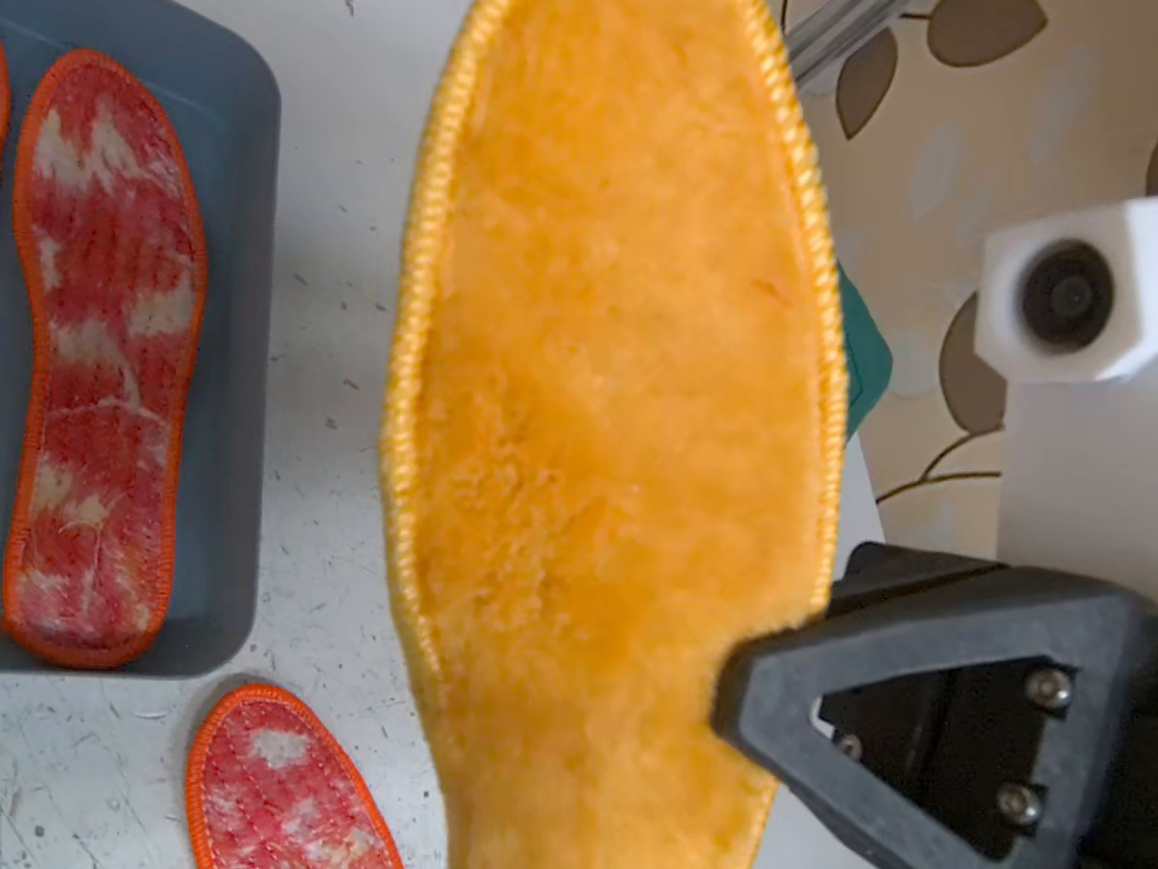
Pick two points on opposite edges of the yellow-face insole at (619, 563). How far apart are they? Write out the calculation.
Real size ≈ 7.7 cm
Opposite edges: (389, 545), (829, 580)
Apparent size = √((829 - 389)² + (580 - 545)²) = 441 px
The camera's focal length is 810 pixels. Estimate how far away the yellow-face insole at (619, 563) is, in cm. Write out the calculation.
Distance = focal length × real size / apparent size = 810 × 7.7 / 441 = 14.1 cm
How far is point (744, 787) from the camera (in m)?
0.147
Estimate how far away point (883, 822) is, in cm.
14.5
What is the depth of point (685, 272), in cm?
12.7
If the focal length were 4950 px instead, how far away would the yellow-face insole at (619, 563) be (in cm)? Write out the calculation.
Distance = focal length × real size / apparent size = 4950 × 7.7 / 441 = 86.4 cm
